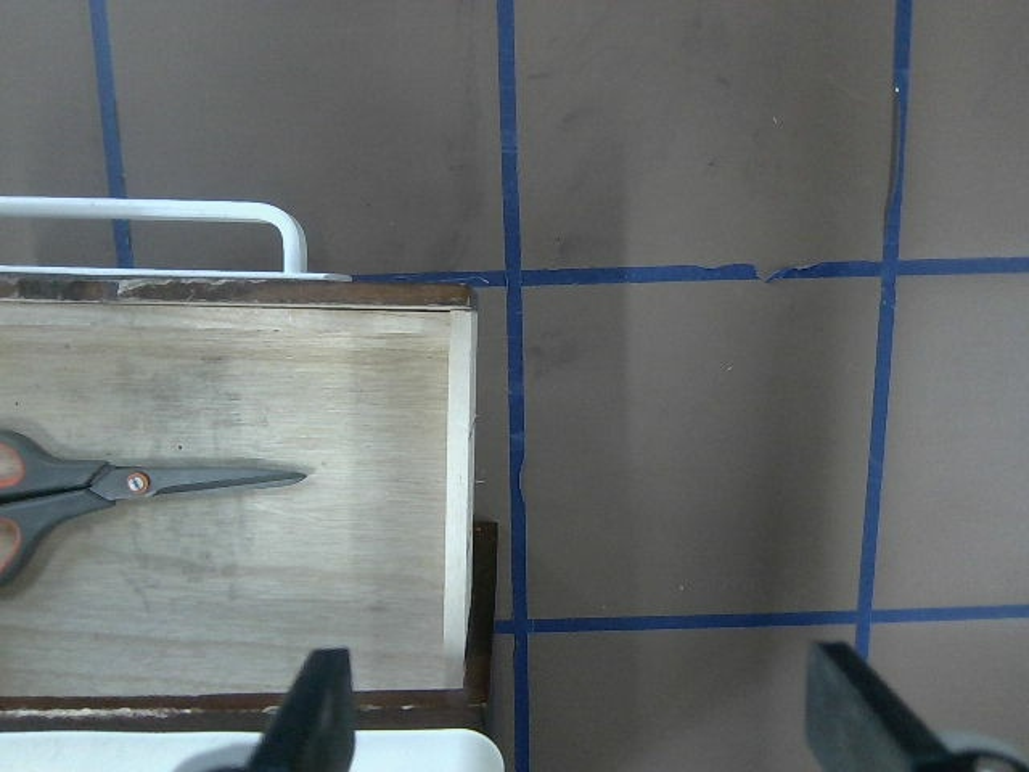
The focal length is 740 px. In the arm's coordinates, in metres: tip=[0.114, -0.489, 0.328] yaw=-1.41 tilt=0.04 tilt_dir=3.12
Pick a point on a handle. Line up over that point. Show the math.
Handle: at (12, 205)
Where the gripper would land: (541, 409)
Gap right in the picture: about -0.224 m
Gap up in the picture: about 0.117 m
Picture right, in the arm's axes = (cos(yaw), sin(yaw)) = (cos(-1.41), sin(-1.41)) = (0.160, -0.987)
Picture up, in the arm's axes = (-sin(yaw), cos(yaw)) = (0.987, 0.160)
Move = gap right * picture right + gap up * picture up = -0.224 * (0.160, -0.987) + 0.117 * (0.987, 0.160) = (0.080, 0.240) m
New position = tip + move = (0.114, -0.489) + (0.080, 0.240) = (0.194, -0.249) m
Length of the move = sqrt(0.080^2 + 0.240^2) = 0.253 m
Already lined up (within 0.02 m)? 0.253 >= 0.02, so no
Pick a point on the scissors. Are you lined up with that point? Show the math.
Scissors: at (44, 489)
Where the gripper would land: (541, 409)
Gap right in the picture: about -0.235 m
Gap up in the picture: about -0.011 m
Picture right, in the arm's axes = (cos(yaw), sin(yaw)) = (cos(-1.41), sin(-1.41)) = (0.160, -0.987)
Picture up, in the arm's axes = (-sin(yaw), cos(yaw)) = (0.987, 0.160)
Move = gap right * picture right + gap up * picture up = -0.235 * (0.160, -0.987) + (-0.011) * (0.987, 0.160) = (-0.048, 0.230) m
New position = tip + move = (0.114, -0.489) + (-0.048, 0.230) = (0.066, -0.259) m
Length of the move = sqrt((-0.048)^2 + 0.230^2) = 0.235 m
Lined up (within 0.02 m)? 0.235 >= 0.02, so no
